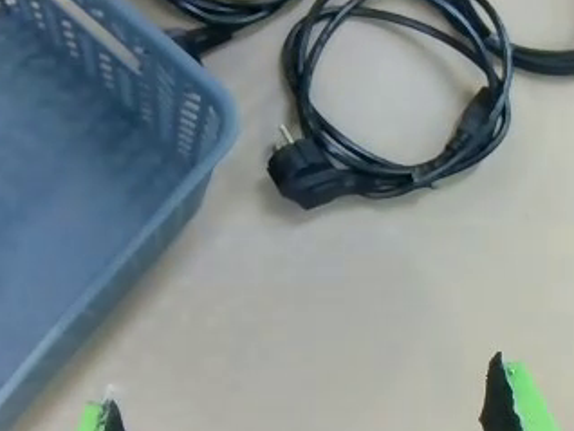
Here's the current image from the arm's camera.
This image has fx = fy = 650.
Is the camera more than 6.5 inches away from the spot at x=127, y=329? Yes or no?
Yes.
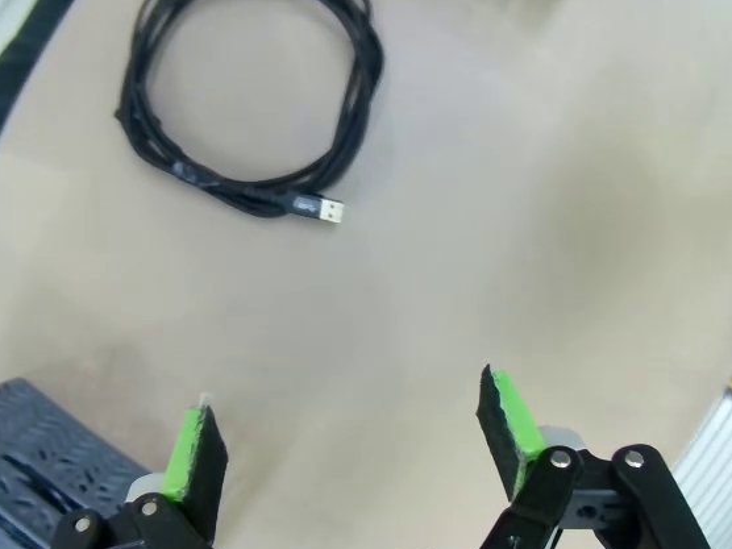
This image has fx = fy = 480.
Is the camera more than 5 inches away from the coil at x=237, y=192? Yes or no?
Yes.
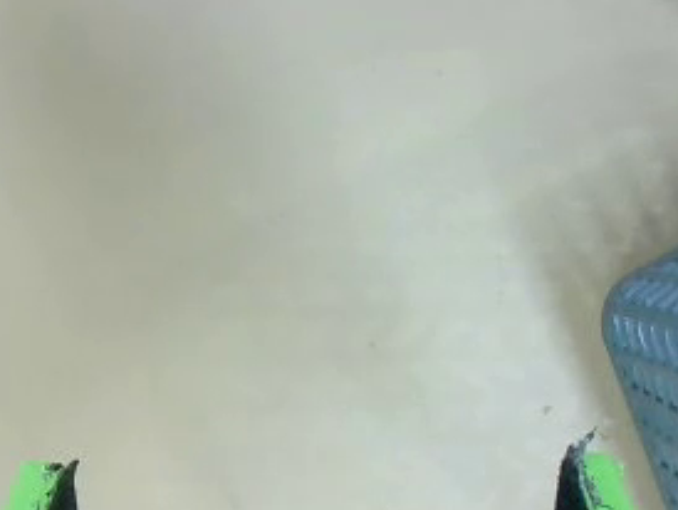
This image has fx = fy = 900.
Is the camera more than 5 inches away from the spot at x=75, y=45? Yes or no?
Yes.
